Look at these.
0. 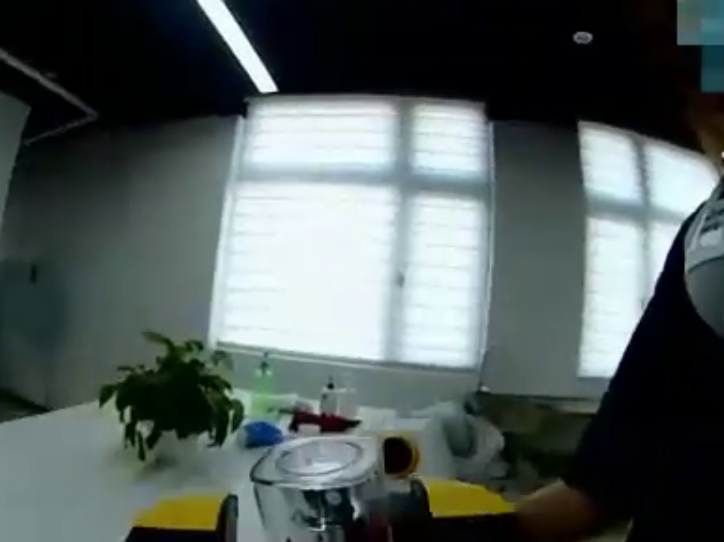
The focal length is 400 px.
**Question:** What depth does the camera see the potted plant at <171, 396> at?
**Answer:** Approx. 0.86m.

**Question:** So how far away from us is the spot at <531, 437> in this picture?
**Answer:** Approx. 2.01m.

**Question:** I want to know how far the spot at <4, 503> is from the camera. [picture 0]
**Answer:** Approx. 0.44m.

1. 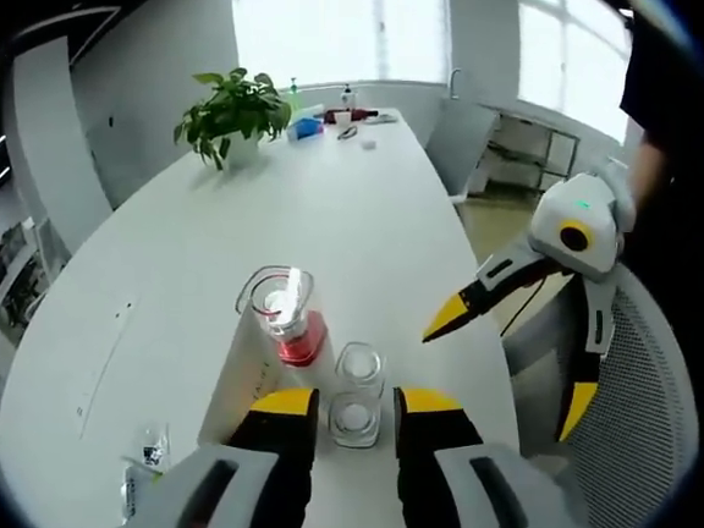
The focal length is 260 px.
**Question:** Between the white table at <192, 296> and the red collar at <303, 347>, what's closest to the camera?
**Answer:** The red collar.

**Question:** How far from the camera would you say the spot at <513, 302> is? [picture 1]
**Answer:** Approx. 1.25m.

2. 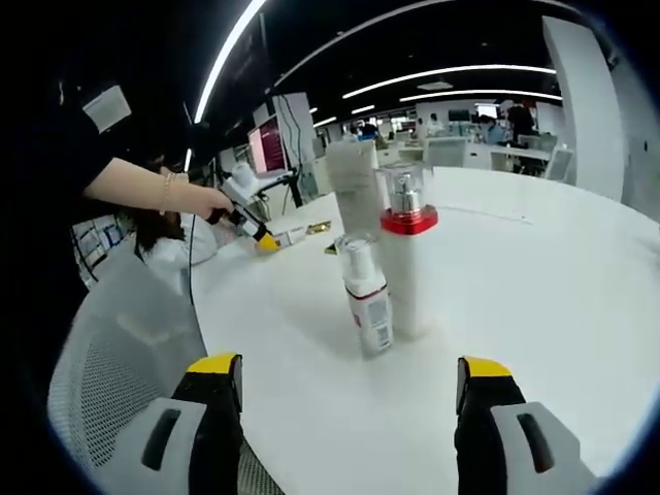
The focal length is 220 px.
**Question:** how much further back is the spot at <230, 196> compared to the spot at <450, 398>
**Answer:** Approx. 0.25m.

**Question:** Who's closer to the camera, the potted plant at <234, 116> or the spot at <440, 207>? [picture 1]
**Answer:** The spot at <440, 207>.

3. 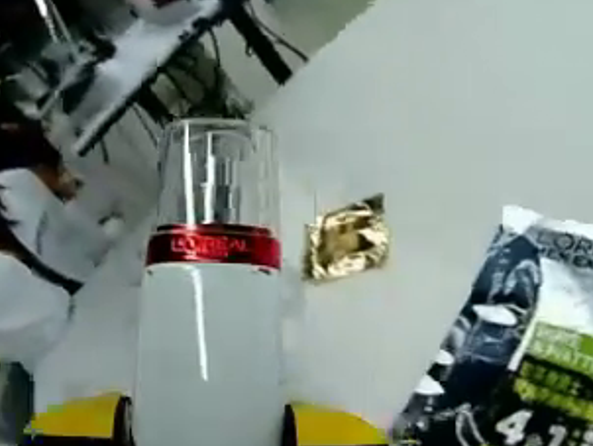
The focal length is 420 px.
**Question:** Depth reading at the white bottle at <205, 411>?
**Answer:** Approx. 0.09m.

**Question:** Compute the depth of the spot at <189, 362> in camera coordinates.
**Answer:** Approx. 0.09m.

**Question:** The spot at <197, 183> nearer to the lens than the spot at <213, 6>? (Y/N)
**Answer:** Y.

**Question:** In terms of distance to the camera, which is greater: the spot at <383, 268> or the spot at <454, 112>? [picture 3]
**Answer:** The spot at <454, 112>.

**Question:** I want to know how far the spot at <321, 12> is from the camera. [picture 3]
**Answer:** Approx. 2.98m.

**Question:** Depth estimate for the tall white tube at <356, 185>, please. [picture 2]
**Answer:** Approx. 0.18m.

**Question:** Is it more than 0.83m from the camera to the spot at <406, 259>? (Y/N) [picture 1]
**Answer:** N.

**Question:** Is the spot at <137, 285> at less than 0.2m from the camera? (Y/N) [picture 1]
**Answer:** N.

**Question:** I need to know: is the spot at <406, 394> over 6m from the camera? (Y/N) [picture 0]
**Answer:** N.

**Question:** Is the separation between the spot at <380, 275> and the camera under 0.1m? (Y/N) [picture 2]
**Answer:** N.

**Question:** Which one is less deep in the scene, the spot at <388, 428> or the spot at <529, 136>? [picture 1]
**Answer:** The spot at <388, 428>.

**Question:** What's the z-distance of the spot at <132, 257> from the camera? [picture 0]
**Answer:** Approx. 2.56m.

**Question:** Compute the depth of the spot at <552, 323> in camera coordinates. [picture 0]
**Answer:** Approx. 2.32m.

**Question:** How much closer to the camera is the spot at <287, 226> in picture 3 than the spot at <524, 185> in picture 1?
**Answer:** 1.63m.

